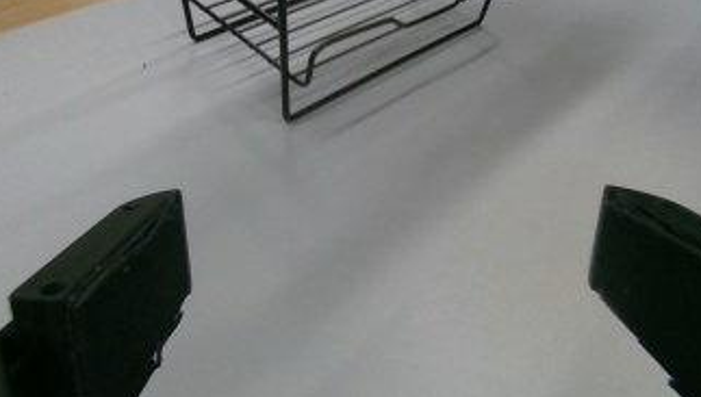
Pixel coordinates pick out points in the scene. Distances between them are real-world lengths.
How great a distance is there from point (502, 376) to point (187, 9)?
0.283 metres

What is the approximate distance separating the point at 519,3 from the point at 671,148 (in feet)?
0.603

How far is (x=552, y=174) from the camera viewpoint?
0.906 ft

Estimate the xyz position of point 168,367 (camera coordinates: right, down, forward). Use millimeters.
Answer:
(-73, 67, 188)

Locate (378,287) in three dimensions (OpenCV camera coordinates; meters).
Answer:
(0.013, 0.041, 0.220)

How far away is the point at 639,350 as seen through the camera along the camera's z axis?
212 millimetres

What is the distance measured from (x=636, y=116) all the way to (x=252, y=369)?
29.4cm

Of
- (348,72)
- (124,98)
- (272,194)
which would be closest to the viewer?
(272,194)

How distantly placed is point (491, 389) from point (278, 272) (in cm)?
10.4

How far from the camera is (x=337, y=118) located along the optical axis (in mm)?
290

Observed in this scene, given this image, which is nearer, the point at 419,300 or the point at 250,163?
the point at 419,300

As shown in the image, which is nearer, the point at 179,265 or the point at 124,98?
the point at 179,265

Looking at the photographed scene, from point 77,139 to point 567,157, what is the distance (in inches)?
11.29

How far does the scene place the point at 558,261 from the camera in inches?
9.39

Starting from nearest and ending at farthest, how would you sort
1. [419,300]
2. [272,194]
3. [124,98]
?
1. [419,300]
2. [272,194]
3. [124,98]

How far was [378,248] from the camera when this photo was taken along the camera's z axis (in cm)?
23.3

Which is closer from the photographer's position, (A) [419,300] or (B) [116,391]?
(B) [116,391]

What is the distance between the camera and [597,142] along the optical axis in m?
0.299

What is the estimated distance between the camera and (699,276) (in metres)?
0.070

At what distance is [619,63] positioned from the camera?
1.178 feet

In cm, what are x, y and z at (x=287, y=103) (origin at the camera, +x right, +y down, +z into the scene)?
(-3.7, -5.6, 27.3)

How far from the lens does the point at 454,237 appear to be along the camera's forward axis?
24.1cm

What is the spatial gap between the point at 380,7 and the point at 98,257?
1.173ft
